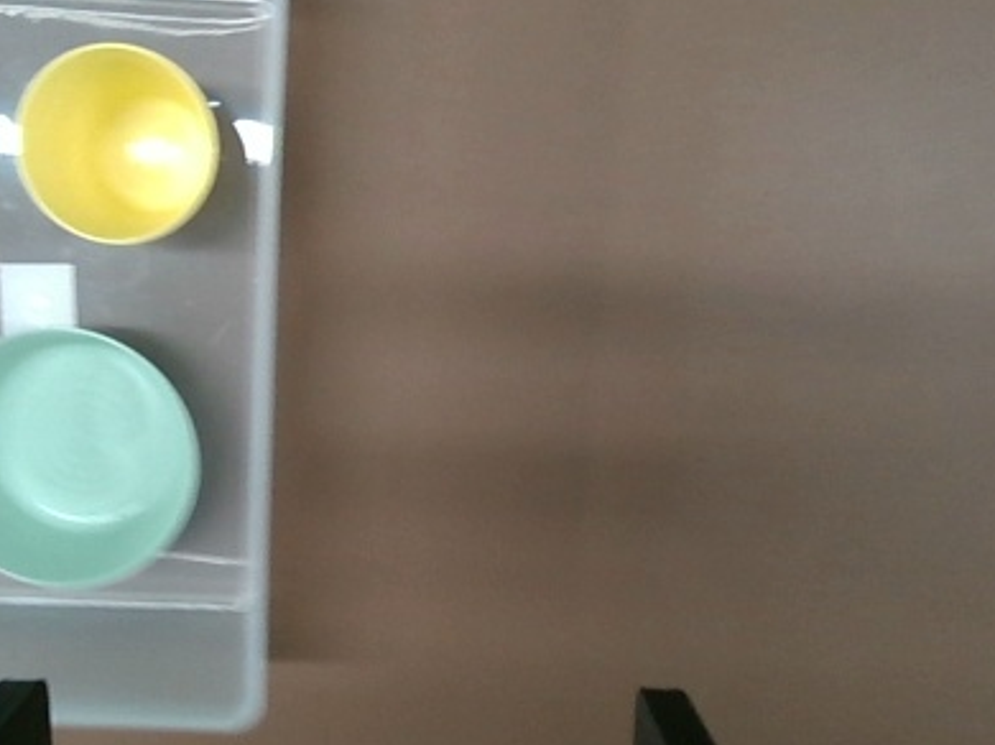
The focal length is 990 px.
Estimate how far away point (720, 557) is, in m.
0.516
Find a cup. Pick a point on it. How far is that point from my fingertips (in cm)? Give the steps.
Where the fingertips would meet: at (346, 741), depth ≈ 16.4 cm
Cup: at (62, 457), depth ≈ 48.5 cm
Ahead = object depth - fingertip depth = 48.5 - 16.4 = 32.1 cm
Right of the fingertips ≈ -16.0 cm
Down from the fingertips ≈ -1.8 cm
Straight-line distance = sqrt(ahead^2 + right^2 + down^2) = sqrt(32.1^2 + (-16.0)^2 + (-1.8)^2) = 35.9 cm
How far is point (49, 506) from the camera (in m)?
0.487
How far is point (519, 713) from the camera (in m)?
0.523
